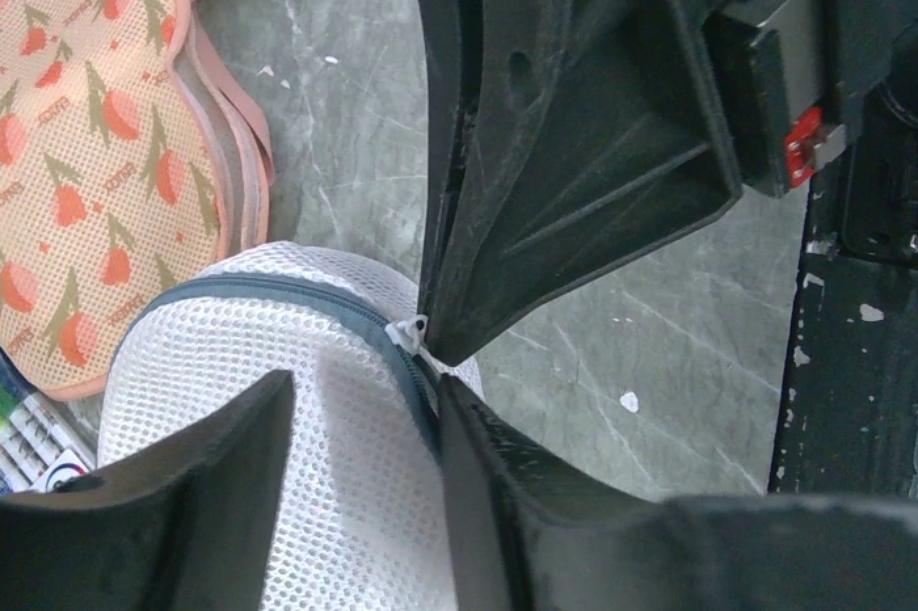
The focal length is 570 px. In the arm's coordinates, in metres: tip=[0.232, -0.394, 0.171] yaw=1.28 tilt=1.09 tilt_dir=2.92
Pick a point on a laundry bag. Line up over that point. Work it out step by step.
Laundry bag: at (105, 169)
Spot straight below the gripper: (367, 385)
Offset right in the image ≈ -0.173 m
Offset up in the image ≈ 0.130 m
Image right, in the arm's axes = (cos(yaw), sin(yaw)) = (cos(1.28), sin(1.28)) = (0.287, 0.958)
Image up, in the arm's axes = (-sin(yaw), cos(yaw)) = (-0.958, 0.287)
Move = offset right × image right + offset up × image up = -0.173 × (0.287, 0.958) + 0.130 × (-0.958, 0.287) = (-0.174, -0.128) m
Goal = tip + move = (0.232, -0.394) + (-0.174, -0.128) = (0.058, -0.522) m
Distance to move = √((-0.174)² + (-0.128)²) = 0.216 m
Already lined up (within 0.02 m)? 0.216 ≥ 0.02, so no
